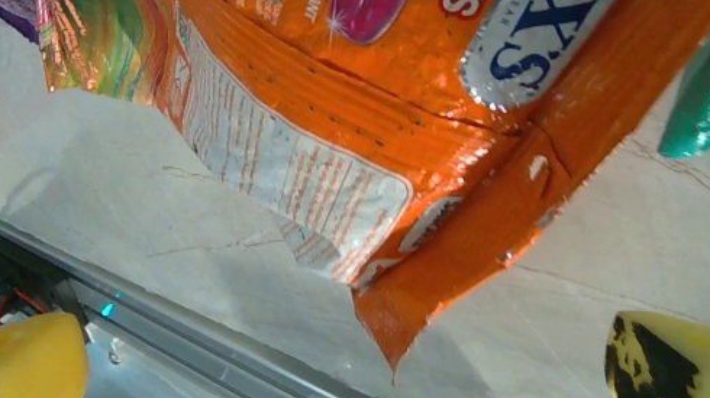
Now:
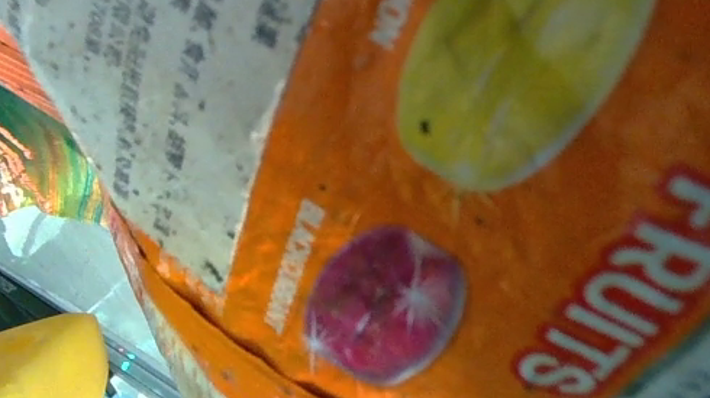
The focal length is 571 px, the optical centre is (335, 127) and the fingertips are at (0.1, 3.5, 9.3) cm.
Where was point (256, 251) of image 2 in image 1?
out of view
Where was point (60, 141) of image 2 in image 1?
[112, 15]
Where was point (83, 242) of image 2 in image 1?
[87, 163]
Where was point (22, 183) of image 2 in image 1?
[73, 59]
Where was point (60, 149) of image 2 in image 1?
[110, 25]
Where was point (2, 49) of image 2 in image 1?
out of view
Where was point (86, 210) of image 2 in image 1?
[122, 87]
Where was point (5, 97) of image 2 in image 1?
out of view
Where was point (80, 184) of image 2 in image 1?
[120, 63]
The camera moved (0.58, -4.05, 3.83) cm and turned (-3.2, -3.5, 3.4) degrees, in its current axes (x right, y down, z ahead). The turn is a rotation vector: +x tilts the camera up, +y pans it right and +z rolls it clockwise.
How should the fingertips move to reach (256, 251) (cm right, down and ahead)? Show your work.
In image 1: out of view, so can't triangulate
Depth ≈ 4.8 cm
Right of the camera = (x − centre x) × depth / focal length = (256 − 335) × 4.8 / 571 = -0.7 cm
Down from the camera = (y − centre y) × depth / focal length = (251 − 127) × 4.8 / 571 = 1.0 cm
From the fingertips = (right, down, depth) − fingertips = (-0.7, 1.0, 4.8) − (0.1, 3.5, 9.3) = (-0.8, -2.5, -4.5) cm
Would closing now pinch that exact spot? no
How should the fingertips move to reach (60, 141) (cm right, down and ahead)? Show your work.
In image 1: (112, 15)
Lens distortion: small
Without the rotation = (112, 15) rotated by (3.2, 3.5, -3.4) degrees = (142, -3)
Disparity in y = -3 − 141 = -144 px
Pixels from centre = -3 − 127 = -130 px
Depth = (focal length × move down − pixels from centre × move ahead) / disparity = (571 × (-4.05) − (-130) × 3.83) / (-144) = (-2312.55 − (-497.9)) / (-144) = -1814.65 / (-144) = 12.6 cm
Right of the camera = (x − centre x) × depth / focal length = (60 − 335) × 12.6 / 571 = -6.1 cm
Down from the camera = (y − centre y) × depth / focal length = (141 − 127) × 12.6 / 571 = 0.3 cm
From the fingertips = (right, down, depth) − fingertips = (-6.1, 0.3, 12.6) − (0.1, 3.5, 9.3) = (-6.2, -3.2, 3.3) cm
Would closing now pinch that exact spot? no
